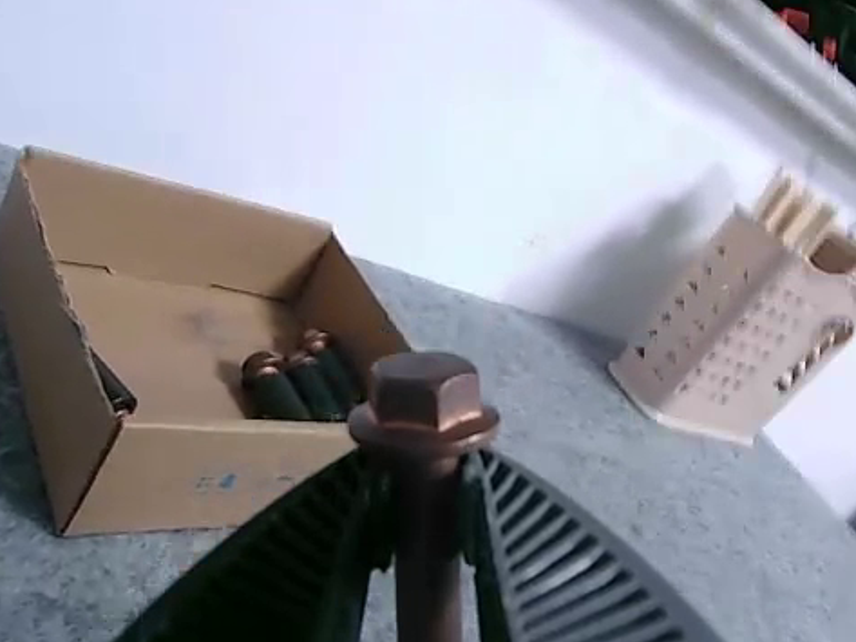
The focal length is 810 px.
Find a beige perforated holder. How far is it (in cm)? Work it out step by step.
Pixel: (782, 288)
Opposite edges: (665, 424), (833, 228)
Apparent span = √((833 - 665)² + (424 - 228)²) = 258 px
Actual span ≈ 19.2 cm
Depth = focal length · actual span / apparent span = 810 · 19.2 / 258 = 60.3 cm
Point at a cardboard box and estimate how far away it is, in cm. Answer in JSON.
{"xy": [174, 279], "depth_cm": 39.1}
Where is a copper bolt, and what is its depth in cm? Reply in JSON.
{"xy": [424, 418], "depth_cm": 10.6}
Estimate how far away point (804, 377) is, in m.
0.642
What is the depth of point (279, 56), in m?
0.440
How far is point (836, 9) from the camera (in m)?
0.616
